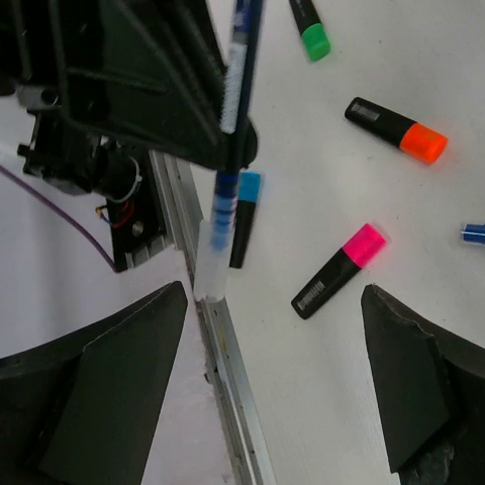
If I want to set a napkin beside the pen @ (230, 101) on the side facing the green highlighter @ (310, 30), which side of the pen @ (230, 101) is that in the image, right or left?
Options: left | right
right
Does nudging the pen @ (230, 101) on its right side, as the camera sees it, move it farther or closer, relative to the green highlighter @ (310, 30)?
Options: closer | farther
farther
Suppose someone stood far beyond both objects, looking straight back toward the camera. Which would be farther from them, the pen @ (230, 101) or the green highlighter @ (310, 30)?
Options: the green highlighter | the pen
the pen
